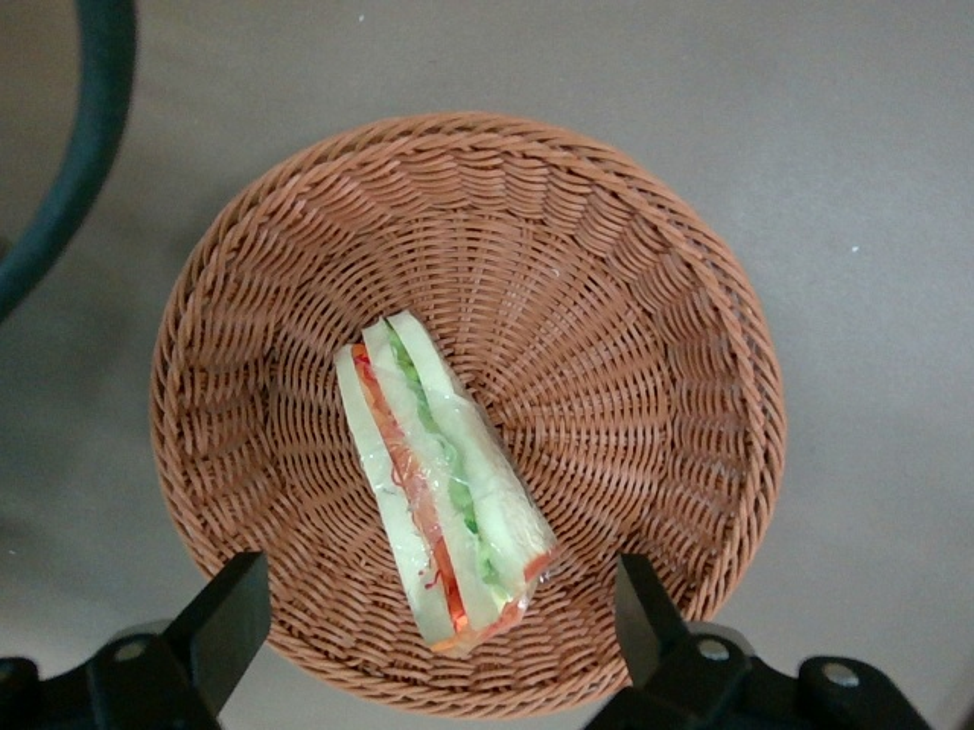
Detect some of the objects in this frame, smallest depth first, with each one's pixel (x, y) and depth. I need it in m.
wrapped sandwich: [471, 548], 0.216 m
brown wicker basket: [621, 353], 0.293 m

